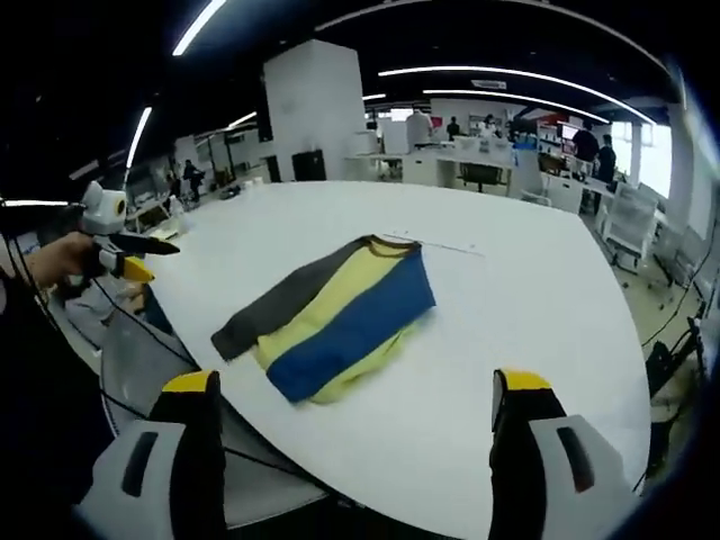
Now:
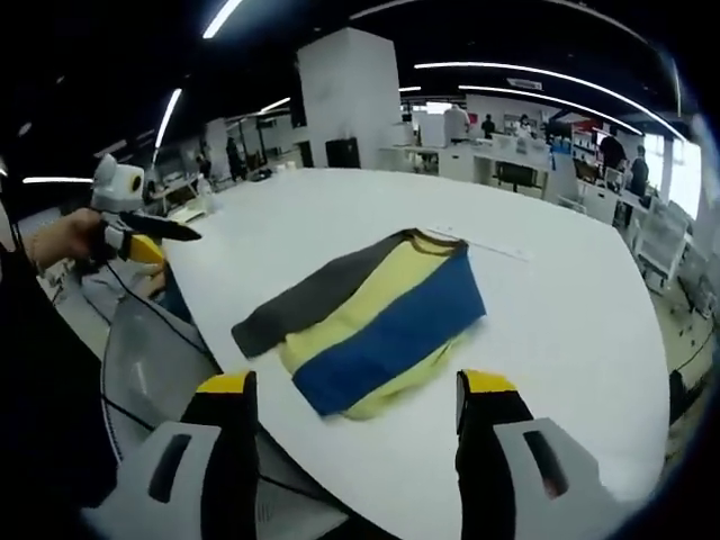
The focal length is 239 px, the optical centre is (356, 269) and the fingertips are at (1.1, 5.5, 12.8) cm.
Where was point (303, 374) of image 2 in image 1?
[275, 370]
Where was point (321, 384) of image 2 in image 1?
[290, 376]
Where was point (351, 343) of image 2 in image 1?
[315, 340]
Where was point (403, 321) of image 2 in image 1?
[360, 317]
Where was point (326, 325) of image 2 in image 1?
[292, 327]
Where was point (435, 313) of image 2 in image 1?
[389, 308]
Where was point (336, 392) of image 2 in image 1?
[304, 382]
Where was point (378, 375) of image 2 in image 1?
[338, 364]
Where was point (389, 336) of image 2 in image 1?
[348, 331]
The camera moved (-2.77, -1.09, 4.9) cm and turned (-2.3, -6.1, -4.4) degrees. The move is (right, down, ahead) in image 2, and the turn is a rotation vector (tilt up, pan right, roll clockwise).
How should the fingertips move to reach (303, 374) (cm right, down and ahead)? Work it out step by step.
In image 1: (275, 370)
Lens distortion: small
Without the rotation = (275, 370) rotated by (2.3, 6.1, 4.4) degrees = (297, 351)
Disparity in y = 351 − 374 = -23 px
Pixels from centre = 351 − 269 = 82 px
Depth = (focal length × move down − pixels from centre × move ahead) / disparity = (239 × (-1.09) − 82 × 4.9) / (-23) = (-260.51 − 401.8) / (-23) = -662.31 / (-23) = 28.8 cm
Right of the camera ≈ -6.9 cm
Down from the camera ≈ 13.8 cm
Offset = (right, down, depth) − fingertips = (-6.9, 13.8, 28.8) − (1.1, 5.5, 12.8) = (-8.0, 8.3, 16.0) cm
Would closing now pinch that exact spot? no
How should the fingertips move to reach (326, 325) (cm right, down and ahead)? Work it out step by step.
In image 1: (292, 327)
Lens distortion: small
Without the rotation = (292, 327) rotated by (2.3, 6.1, 4.4) degrees = (315, 312)
Disparity in y = 312 − 325 = -13 px
Pixels from centre = 312 − 269 = 43 px
Depth = (focal length × move down − pixels from centre × move ahead) / disparity = (239 × (-1.09) − 43 × 4.9) / (-13) = (-260.51 − 210.7) / (-13) = -471.21 / (-13) = 36.2 cm
Right of the camera ≈ -4.6 cm
Down from the camera ≈ 8.7 cm
Offset = (right, down, depth) − fingertips = (-4.6, 8.7, 36.2) − (1.1, 5.5, 12.8) = (-5.7, 3.2, 23.4) cm
Would closing now pinch that exact spot? no
